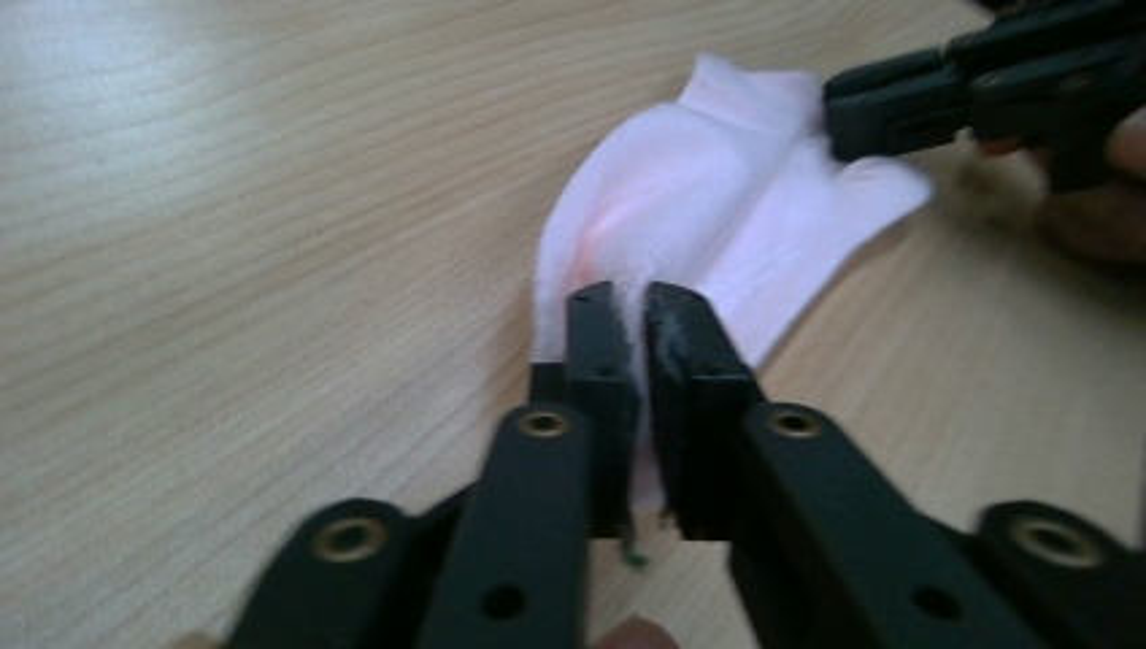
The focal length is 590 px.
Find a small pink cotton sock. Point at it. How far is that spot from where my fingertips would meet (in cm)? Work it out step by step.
Where the fingertips would meet: pixel (623, 363), depth ≈ 11.4 cm
Small pink cotton sock: pixel (714, 206), depth ≈ 15.6 cm
Forward = object depth − fingertip depth = 15.6 − 11.4 = 4.2 cm
Right of the fingertips ≈ 2.8 cm
Down from the fingertips ≈ -3.9 cm
Straight-line distance = √(forward² + right² + down²) = √(4.2² + 2.8² + (-3.9)²) = 6.4 cm
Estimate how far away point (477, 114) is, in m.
0.17
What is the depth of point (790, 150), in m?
0.21
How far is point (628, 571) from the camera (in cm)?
10.9
